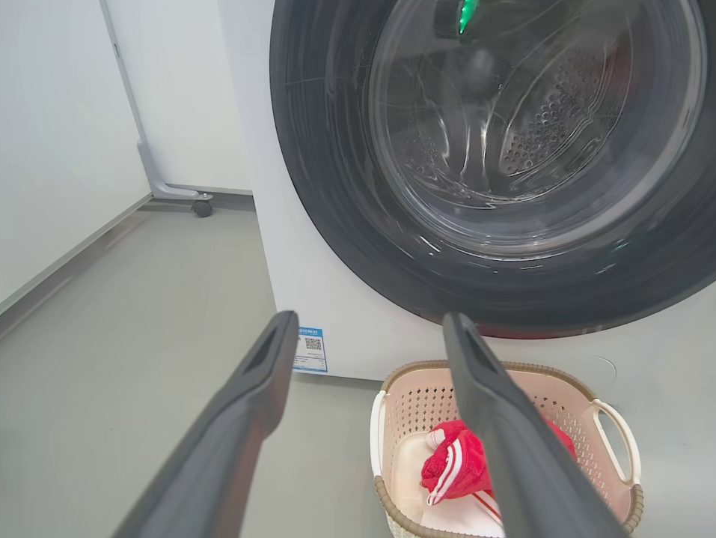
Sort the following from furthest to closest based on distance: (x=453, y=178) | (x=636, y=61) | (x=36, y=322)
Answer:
(x=36, y=322) > (x=453, y=178) > (x=636, y=61)

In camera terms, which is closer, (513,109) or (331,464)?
(513,109)

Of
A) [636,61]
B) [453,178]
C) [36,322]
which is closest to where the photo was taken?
[636,61]

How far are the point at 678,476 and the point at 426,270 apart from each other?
0.482 m

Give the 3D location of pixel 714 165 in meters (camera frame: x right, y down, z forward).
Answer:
(0.324, -0.093, 0.304)

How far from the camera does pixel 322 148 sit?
37.7cm

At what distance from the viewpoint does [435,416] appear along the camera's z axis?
1.725ft

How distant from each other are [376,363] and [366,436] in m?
0.107

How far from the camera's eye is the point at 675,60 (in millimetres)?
302

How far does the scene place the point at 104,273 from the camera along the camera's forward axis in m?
0.900

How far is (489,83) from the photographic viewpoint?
36.8cm

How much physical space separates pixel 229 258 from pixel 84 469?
1.753 ft

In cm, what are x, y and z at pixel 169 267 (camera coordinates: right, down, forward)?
(-46.1, -0.3, 92.2)

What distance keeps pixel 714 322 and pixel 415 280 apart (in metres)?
0.783

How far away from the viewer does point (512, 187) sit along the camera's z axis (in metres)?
0.422

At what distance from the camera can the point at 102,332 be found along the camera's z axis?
29.18 inches

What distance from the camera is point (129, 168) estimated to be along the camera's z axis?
95.8 centimetres

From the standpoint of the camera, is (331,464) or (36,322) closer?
(331,464)

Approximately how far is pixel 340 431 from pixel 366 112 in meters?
0.453

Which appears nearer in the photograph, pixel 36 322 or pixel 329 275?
pixel 329 275

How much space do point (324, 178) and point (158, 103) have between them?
0.781 m

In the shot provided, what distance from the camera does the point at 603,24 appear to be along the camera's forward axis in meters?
0.308

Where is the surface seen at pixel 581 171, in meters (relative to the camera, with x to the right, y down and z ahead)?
(0.250, -0.108, 0.392)
